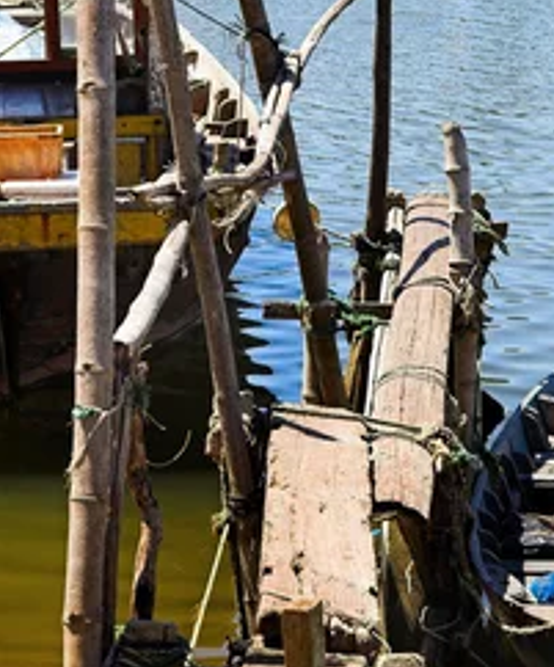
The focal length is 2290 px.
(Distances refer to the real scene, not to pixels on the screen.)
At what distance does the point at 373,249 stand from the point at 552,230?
497 cm

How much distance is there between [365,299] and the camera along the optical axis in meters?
13.0

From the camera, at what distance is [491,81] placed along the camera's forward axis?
2276 centimetres

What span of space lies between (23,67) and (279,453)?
616 centimetres

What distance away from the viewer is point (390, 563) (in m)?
10.7

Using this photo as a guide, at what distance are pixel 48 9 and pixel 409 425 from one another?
17.9 ft

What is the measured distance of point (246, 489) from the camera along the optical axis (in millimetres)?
8838

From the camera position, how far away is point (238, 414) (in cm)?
871

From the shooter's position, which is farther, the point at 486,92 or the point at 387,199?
the point at 486,92

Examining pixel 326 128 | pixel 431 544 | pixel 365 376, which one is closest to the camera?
pixel 431 544

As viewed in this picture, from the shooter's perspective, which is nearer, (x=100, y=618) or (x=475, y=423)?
(x=100, y=618)

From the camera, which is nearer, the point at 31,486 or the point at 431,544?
the point at 431,544

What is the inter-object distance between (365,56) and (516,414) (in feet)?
41.4

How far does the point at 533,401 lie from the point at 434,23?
14.3 meters

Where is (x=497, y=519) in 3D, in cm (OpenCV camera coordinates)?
(102, 86, 1079)

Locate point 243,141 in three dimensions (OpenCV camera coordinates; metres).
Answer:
(-0.20, -1.14, 13.61)

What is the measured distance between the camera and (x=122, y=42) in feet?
47.6

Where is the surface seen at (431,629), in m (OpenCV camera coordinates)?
(0.66, 1.26, 9.94)

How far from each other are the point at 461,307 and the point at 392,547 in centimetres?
123

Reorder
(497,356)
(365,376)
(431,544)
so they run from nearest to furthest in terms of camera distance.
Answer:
(431,544), (365,376), (497,356)

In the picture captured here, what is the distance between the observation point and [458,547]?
32.7 feet

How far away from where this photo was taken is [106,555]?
283 inches

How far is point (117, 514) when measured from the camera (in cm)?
748
